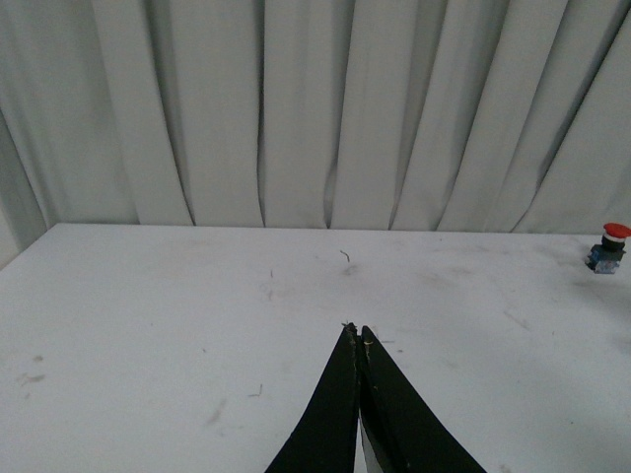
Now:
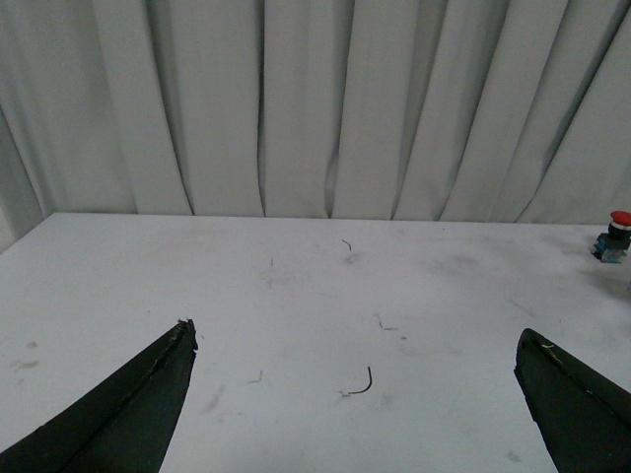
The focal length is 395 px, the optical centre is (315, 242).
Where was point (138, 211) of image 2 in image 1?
[140, 221]
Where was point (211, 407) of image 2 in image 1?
[213, 421]
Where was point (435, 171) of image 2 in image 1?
[432, 183]
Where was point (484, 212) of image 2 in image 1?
[481, 222]
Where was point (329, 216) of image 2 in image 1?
[328, 226]
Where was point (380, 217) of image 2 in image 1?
[378, 227]
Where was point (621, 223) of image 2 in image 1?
[614, 235]
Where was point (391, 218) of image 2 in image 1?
[389, 228]
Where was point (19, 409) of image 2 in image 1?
[26, 423]
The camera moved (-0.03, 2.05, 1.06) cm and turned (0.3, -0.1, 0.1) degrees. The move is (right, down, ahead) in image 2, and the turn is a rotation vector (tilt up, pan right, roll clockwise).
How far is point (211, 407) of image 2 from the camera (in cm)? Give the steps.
Match in image 1: (213, 421)
Lens distortion: small
With the camera's turn undone = (213, 421) rotated by (-0.3, 0.1, -0.1) degrees = (214, 424)
Disparity in y = 424 − 407 = 17 px
Pixels from centre = 424 − 242 = 182 px
Depth = (focal length × move down − pixels from centre × move ahead) ÷ disparity = (395 × 2.05 − 182 × 1.06) ÷ 17 = (809.75 − 192.92) ÷ 17 = 616.83 ÷ 17 = 36.3 cm
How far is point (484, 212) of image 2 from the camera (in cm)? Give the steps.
Match in image 1: (481, 222)
Lens distortion: small
With the camera's turn undone = (481, 222) rotated by (-0.3, 0.1, -0.1) degrees = (482, 224)
Disparity in y = 224 − 212 = 12 px
Pixels from centre = 224 − 242 = -18 px
Depth = (focal length × move down − pixels from centre × move ahead) ÷ disparity = (395 × 2.05 − (-18) × 1.06) ÷ 12 = (809.75 − (-19.08)) ÷ 12 = 828.83 ÷ 12 = 69.1 cm
